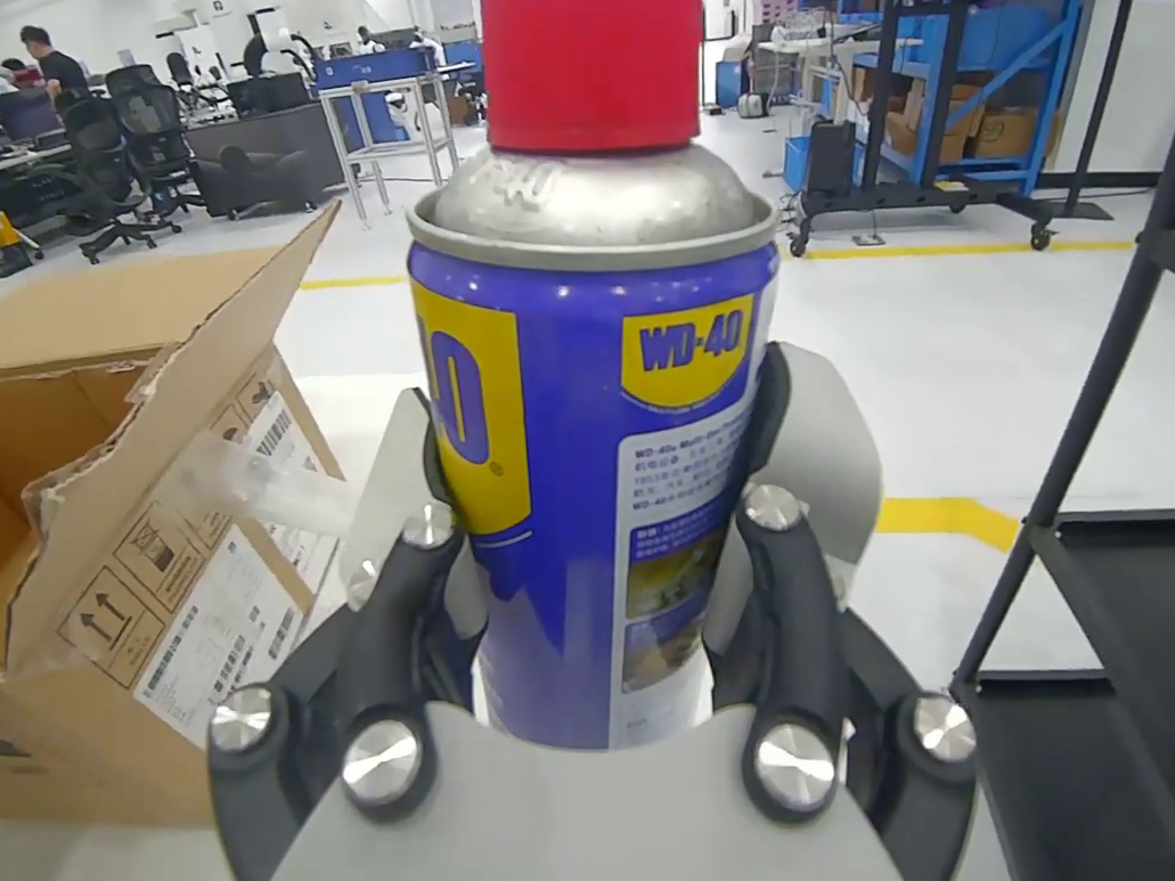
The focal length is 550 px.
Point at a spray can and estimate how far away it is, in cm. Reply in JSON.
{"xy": [592, 271], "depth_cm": 7.3}
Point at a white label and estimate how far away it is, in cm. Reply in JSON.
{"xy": [237, 622], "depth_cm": 31.8}
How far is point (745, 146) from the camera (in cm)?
414.0
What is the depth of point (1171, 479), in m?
1.170
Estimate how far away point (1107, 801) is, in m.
0.659
